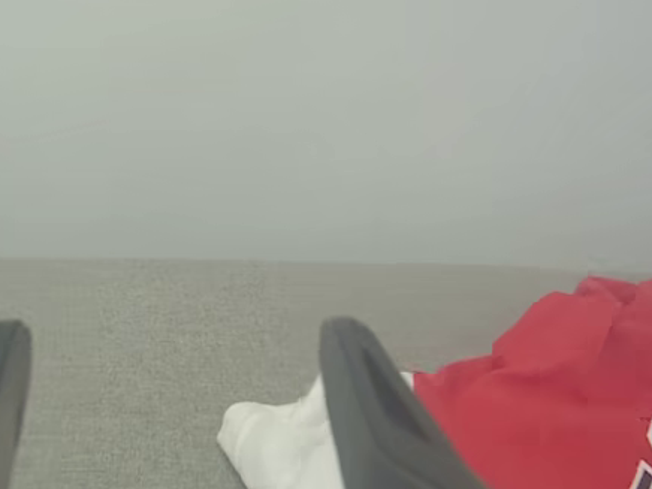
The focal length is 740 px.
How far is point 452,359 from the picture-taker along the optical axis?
14.81 inches

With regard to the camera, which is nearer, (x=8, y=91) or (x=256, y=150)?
(x=8, y=91)

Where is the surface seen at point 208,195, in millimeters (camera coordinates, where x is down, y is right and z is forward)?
(-45, -105, 653)

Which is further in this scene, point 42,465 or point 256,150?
point 256,150

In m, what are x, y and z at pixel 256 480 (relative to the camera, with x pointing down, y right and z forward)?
(0.089, -0.026, 0.273)

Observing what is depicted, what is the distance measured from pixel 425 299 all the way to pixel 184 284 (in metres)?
0.144

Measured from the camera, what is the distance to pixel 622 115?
718mm

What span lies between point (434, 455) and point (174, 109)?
0.569 m

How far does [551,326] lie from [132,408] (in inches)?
7.76

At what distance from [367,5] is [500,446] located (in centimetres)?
41.8

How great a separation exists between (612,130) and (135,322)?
1.692ft

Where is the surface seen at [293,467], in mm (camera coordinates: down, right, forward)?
(83, -12, 270)

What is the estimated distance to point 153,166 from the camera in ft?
2.067

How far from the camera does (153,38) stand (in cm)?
58.6

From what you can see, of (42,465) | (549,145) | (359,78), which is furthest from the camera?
(549,145)

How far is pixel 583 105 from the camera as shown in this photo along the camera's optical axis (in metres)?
0.704

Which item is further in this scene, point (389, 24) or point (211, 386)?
point (389, 24)

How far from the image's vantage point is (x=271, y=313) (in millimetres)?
407

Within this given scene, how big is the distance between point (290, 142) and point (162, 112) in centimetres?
11.5

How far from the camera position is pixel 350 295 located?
442 millimetres

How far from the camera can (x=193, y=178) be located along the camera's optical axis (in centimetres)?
64.4

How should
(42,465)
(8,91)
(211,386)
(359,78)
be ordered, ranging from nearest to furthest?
(42,465)
(211,386)
(8,91)
(359,78)

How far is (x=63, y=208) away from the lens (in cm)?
62.5
